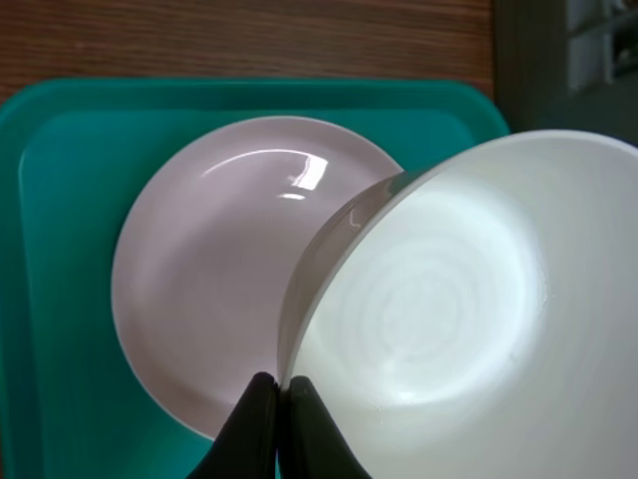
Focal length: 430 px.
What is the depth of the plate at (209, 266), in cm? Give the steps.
Real size ~ 16.8 cm
Edges: (143, 387), (309, 119)
Size in the image = sqrt((309 - 143)**2 + (387 - 119)**2) = 315 px
Depth = focal length * real size / size in the image = 430 * 16.8 / 315 = 22.9 cm
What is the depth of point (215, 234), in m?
0.244
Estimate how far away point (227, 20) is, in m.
0.245
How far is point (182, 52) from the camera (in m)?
0.242
